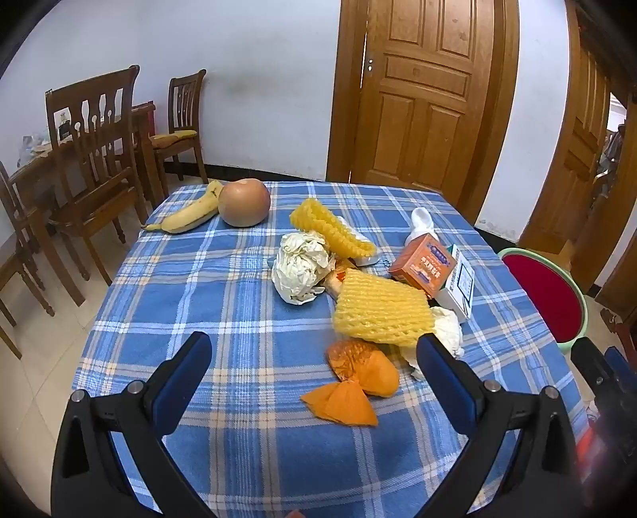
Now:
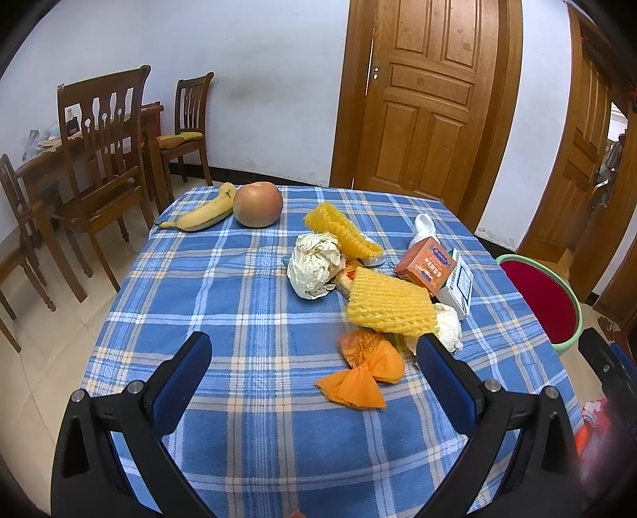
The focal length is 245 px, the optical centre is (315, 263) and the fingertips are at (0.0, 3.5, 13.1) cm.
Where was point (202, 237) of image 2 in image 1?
[188, 239]
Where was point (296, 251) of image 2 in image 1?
[280, 253]
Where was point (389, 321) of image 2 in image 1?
[380, 331]
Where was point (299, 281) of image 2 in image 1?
[283, 286]
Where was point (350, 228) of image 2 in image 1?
[339, 226]
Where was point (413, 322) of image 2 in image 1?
[408, 332]
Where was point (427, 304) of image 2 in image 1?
[425, 309]
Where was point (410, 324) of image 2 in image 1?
[404, 334]
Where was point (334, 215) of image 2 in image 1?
[319, 212]
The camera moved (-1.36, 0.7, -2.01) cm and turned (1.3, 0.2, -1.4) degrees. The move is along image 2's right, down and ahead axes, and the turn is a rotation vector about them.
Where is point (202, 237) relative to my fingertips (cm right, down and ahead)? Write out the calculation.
Match in image 1: (188, 239)
Lens distortion: too large to triangulate
Depth ~ 32.2 cm
Right of the camera ~ -16.1 cm
Down from the camera ~ -3.8 cm
Offset = (right, down, depth) - fingertips = (-16.1, -3.8, 32.2) - (0.0, 3.5, 13.1) = (-16.1, -7.3, 19.1) cm
Between the fingers? no
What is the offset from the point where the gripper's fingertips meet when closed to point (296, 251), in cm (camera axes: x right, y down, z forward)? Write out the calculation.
Match in image 1: (280, 253)
Lens distortion: small
With the camera's turn undone = (280, 253) rotated by (-1.3, -0.2, 1.4) degrees = (279, 258)
Shift in x = 279 - 296 = -17 px
Pixels from centre = 279 - 315 = -36 px
Depth = (focal length * move right - pixels from centre * move ahead) / shift = (245 * (-1.36) - (-36) * (-2.01)) / (-17) = (-333.2 - 72.36) / (-17) = -405.56 / (-17) = 23.9 cm
Right of the camera = (x - centre x) * depth / focal length = (296 - 315) * 23.9 / 245 = -1.9 cm
Down from the camera = (y - centre y) * depth / focal length = (251 - 263) * 23.9 / 245 = -1.2 cm
Offset = (right, down, depth) - fingertips = (-1.9, -1.2, 23.9) - (0.0, 3.5, 13.1) = (-1.9, -4.7, 10.8) cm
Between the fingers? no
